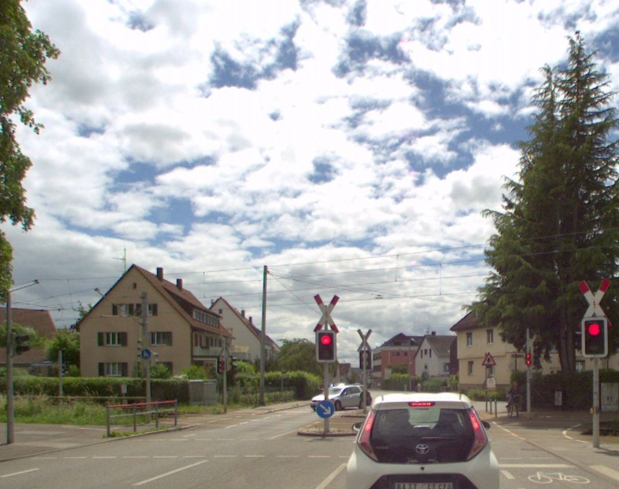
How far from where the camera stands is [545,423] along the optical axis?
21591 millimetres

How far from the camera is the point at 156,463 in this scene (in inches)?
466

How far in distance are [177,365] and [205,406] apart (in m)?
23.0

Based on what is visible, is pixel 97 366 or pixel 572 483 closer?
pixel 572 483

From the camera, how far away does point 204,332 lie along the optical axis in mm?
61605

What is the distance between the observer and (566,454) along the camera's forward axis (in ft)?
37.4

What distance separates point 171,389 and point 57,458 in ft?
75.0

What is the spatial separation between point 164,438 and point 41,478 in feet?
25.1

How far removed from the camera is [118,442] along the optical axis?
1710 centimetres

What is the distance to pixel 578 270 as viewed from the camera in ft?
83.3

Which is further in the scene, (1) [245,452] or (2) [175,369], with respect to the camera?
(2) [175,369]

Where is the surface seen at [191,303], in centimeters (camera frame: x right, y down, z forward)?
(-1162, 625, 6266)

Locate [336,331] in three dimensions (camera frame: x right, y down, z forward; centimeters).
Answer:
(91, 271, 1844)

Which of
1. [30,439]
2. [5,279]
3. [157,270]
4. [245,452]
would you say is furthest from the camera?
[157,270]

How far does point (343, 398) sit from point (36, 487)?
25790 millimetres

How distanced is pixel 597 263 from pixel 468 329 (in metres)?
29.8

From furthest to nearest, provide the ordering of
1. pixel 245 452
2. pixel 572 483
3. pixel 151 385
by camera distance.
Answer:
pixel 151 385 → pixel 245 452 → pixel 572 483

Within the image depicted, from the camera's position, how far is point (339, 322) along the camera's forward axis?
18447 mm

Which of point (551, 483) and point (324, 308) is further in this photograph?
point (324, 308)

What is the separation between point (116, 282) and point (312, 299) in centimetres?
4426

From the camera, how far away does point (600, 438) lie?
1613cm

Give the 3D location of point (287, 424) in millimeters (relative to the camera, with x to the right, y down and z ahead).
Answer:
(-911, 7227, 23329)

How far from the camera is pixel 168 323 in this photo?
58.4 meters
